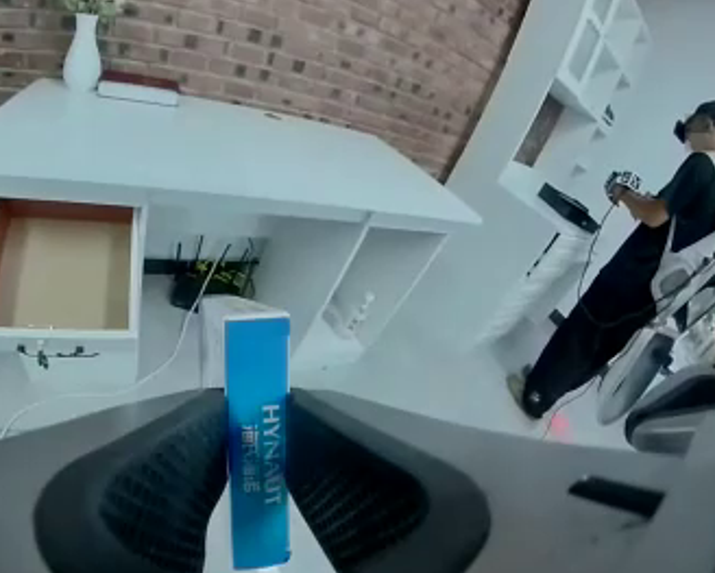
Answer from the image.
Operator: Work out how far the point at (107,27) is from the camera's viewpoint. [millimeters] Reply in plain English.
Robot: From the lens, the point at (107,27) is about 597 millimeters away.
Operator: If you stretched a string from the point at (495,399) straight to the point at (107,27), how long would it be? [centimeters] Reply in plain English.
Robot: The actual distance between the point at (495,399) and the point at (107,27) is close to 226.1 centimeters.
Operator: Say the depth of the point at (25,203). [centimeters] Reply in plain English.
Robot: The range from the camera to the point at (25,203) is 45.7 centimeters.
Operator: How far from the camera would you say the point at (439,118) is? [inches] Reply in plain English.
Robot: The point at (439,118) is at a depth of 63.5 inches.
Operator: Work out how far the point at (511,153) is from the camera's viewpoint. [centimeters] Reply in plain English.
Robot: From the viewpoint of this photo, the point at (511,153) is 155.8 centimeters away.
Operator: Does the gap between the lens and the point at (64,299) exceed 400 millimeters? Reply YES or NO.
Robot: YES.
